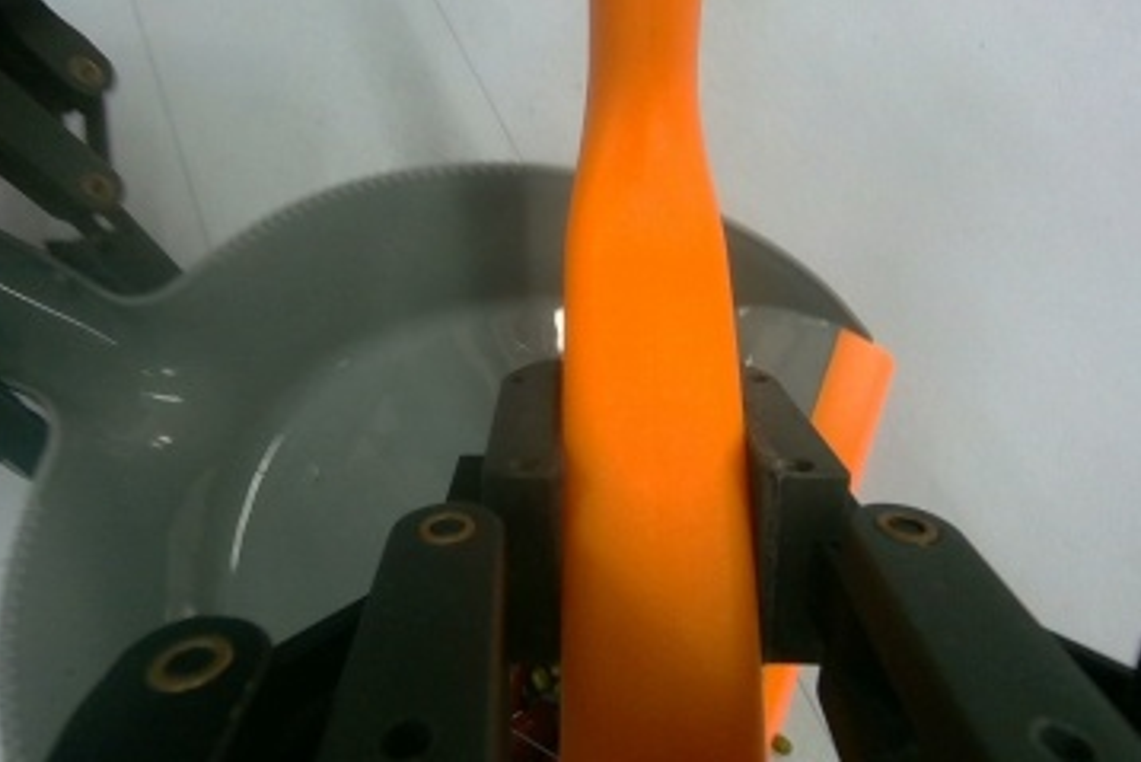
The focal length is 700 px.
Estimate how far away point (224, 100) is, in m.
0.214
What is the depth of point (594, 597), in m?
0.077
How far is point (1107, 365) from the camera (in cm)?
17.1
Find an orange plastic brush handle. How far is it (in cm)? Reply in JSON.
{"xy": [661, 585], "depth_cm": 7.7}
